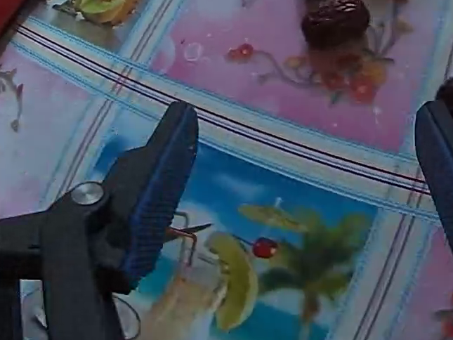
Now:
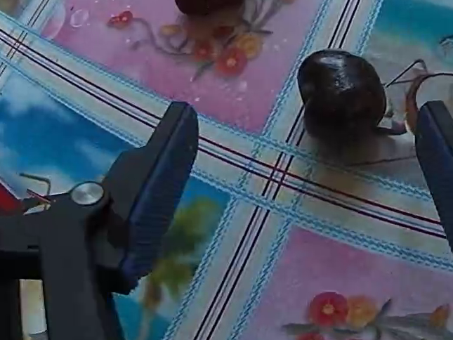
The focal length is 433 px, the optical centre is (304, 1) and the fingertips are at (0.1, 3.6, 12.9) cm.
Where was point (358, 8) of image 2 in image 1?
out of view
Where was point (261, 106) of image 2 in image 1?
[396, 127]
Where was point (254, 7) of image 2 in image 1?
[374, 37]
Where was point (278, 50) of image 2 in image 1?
[403, 76]
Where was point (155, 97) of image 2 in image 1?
[296, 127]
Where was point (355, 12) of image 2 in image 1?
out of view
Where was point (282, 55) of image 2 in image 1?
[407, 80]
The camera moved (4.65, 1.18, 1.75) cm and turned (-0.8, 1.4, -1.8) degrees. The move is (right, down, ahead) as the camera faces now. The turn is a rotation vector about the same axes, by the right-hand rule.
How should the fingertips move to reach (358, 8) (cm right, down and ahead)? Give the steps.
Same point in image 1: out of view, so can't triangulate
Estimated depth ≈ 16.8 cm
Right of the camera = (x - centre x) · depth / focal length = (358 - 304) · 16.8 / 433 = 2.1 cm
Down from the camera = (y - centre y) · depth / focal length = (8 - 1) · 16.8 / 433 = 0.3 cm
From the fingertips = (right, down, depth) - fingertips = (2.1, 0.3, 16.8) - (0.1, 3.6, 12.9) = (2.0, -3.3, 3.9) cm
Between the fingers? no
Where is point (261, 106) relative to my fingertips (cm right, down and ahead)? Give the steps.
Same point in image 1: (396, 127)
Lens distortion: small
With the camera's turn undone = (396, 127) rotated by (0.8, -1.4, 1.8) degrees = (381, 123)
Disparity in x = 381 - 261 = 120 px
Pixels from centre = 381 - 304 = 77 px
Depth = (focal length · move right - pixels from centre · move ahead) / disparity = (433 · 4.65 - 77 · 1.75) / 120 = (2013.45 - 134.75) / 120 = 1878.7 / 120 = 15.7 cm
Right of the camera = (x - centre x) · depth / focal length = (261 - 304) · 15.7 / 433 = -1.6 cm
Down from the camera = (y - centre y) · depth / focal length = (106 - 1) · 15.7 / 433 = 3.8 cm
From the fingertips = (right, down, depth) - fingertips = (-1.6, 3.8, 15.7) - (0.1, 3.6, 12.9) = (-1.7, 0.2, 2.8) cm
Between the fingers? no
